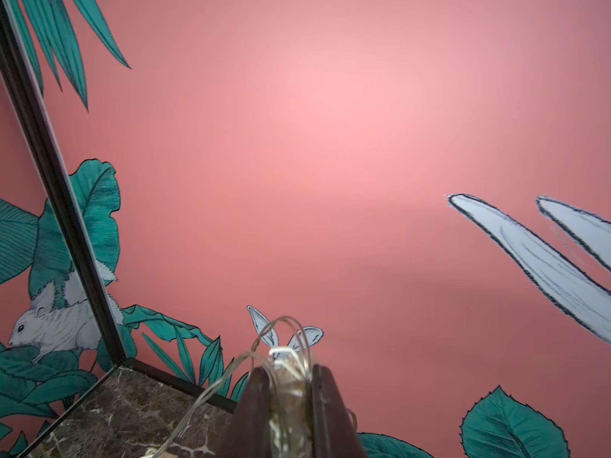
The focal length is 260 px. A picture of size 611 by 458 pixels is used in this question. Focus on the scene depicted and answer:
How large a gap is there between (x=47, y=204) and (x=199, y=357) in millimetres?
490

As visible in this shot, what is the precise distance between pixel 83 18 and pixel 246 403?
0.621m

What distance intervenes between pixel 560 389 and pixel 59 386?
1.046 metres

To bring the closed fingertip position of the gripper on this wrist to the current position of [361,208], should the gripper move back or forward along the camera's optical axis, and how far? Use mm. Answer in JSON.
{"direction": "forward", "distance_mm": 309}

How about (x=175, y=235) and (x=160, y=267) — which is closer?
(x=175, y=235)

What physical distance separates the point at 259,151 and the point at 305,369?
372 mm

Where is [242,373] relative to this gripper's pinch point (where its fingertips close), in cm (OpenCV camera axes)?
(-15.2, 28.4, 52.6)

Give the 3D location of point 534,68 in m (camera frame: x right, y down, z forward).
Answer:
(0.244, -0.160, 0.300)

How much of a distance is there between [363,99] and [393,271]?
0.244 meters

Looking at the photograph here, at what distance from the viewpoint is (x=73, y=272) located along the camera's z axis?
0.607 meters

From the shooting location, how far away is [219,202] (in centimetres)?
46.7

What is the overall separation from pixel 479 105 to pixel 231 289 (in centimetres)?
49.1

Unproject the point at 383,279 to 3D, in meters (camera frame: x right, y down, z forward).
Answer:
(0.126, 0.079, 0.432)

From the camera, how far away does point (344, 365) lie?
1.694ft

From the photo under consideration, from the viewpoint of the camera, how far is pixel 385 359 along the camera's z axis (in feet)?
1.586

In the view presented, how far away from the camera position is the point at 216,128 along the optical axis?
1.376 feet

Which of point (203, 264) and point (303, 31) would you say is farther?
point (203, 264)

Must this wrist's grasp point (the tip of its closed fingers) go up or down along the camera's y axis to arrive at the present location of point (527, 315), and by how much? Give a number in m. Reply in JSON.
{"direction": "down", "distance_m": 0.062}

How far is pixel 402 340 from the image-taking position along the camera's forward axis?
0.460 meters

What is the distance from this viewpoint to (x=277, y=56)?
0.361 metres

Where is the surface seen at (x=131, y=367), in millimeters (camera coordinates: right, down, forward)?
(-515, 382, 709)

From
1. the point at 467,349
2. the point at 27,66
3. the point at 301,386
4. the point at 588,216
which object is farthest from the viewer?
the point at 27,66

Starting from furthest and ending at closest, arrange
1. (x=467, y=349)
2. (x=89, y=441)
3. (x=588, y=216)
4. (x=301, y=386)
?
(x=89, y=441)
(x=467, y=349)
(x=588, y=216)
(x=301, y=386)

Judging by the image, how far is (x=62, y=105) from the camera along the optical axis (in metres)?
0.483

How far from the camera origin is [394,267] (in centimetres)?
42.0

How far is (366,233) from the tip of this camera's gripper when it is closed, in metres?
0.339

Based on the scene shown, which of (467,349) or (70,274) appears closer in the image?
(467,349)
